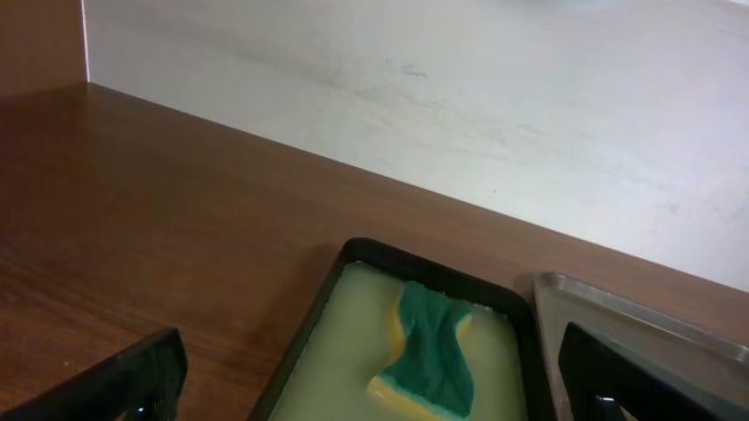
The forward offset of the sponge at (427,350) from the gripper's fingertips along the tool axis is 0.147 metres.
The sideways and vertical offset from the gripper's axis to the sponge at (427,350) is 0.040 metres right and 0.155 metres down.
